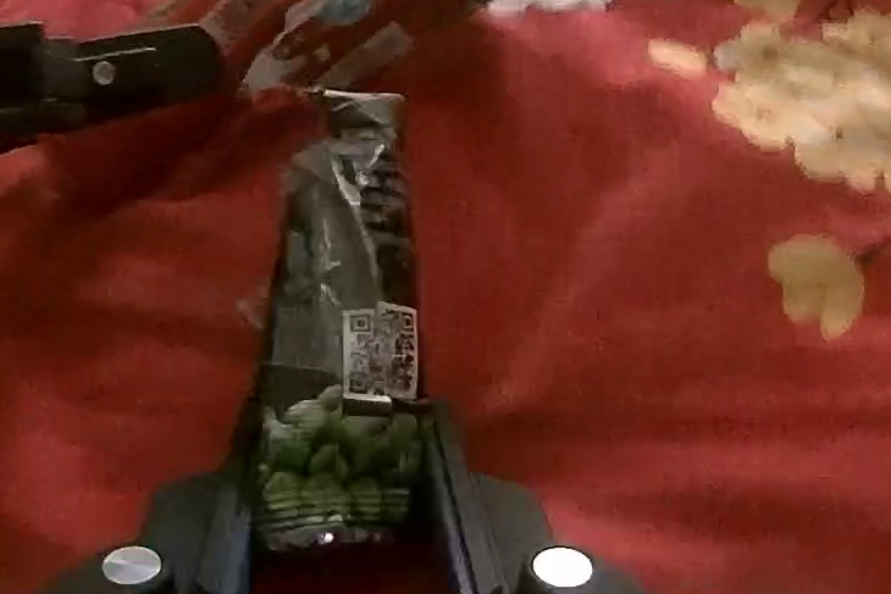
### How wide does the green pea snack packet measure?
1) 2.2 centimetres
2) 1.2 centimetres
1

### Between the green pea snack packet at (339, 453) and the red floral blanket at (814, 266), what's the distance?
1) 8.9 centimetres
2) 4.7 centimetres
1

